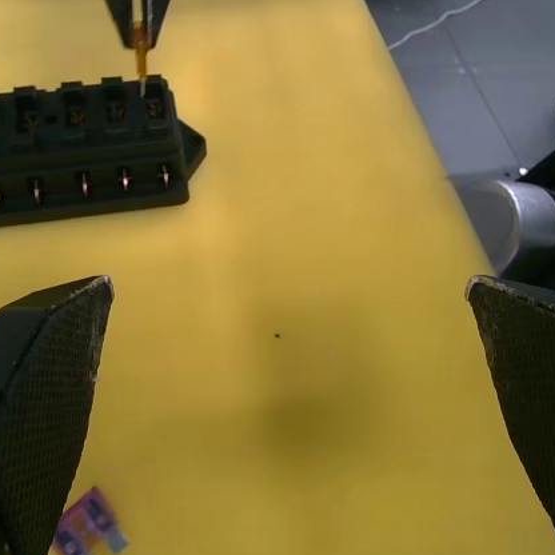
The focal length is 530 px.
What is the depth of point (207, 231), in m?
0.199
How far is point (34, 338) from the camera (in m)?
0.068
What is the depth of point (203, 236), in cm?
19.8
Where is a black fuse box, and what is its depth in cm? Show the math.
Position in the image: (30, 154)
Edges: (52, 90), (65, 217)
Span in pixels = √((65 - 52)² + (217 - 90)²) = 128 px
Real span ≈ 4.7 cm
Depth = focal length · real span / span in pixels = 530 · 4.7 / 128 = 19.5 cm
